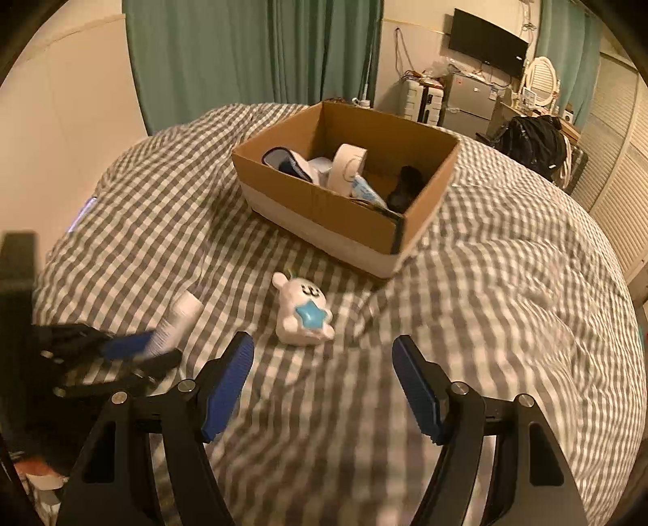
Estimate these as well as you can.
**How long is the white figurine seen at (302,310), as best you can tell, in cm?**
Maybe 6.1 cm.

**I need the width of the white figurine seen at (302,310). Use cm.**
My estimate is 4.2 cm.

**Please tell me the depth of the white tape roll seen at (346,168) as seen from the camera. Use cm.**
About 27.3 cm.

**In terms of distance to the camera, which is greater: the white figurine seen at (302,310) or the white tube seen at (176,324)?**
the white figurine

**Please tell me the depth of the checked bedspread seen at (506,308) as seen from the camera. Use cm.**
The camera is 16.3 cm from the checked bedspread seen at (506,308).

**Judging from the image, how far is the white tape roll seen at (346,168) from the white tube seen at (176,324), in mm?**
The distance is about 238 mm.

